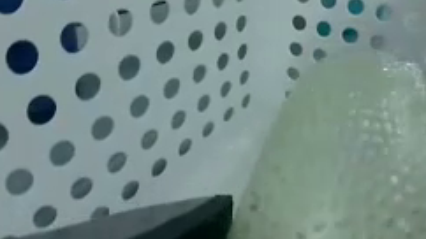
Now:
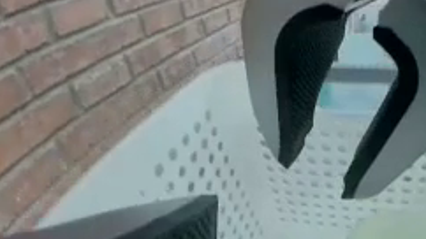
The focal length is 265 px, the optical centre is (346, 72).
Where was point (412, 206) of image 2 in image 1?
out of view
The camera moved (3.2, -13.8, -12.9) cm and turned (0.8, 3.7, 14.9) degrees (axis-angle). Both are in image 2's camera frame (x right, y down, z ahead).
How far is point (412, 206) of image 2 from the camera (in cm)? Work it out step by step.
In image 1: out of view, so can't triangulate
Depth ≈ 27.2 cm
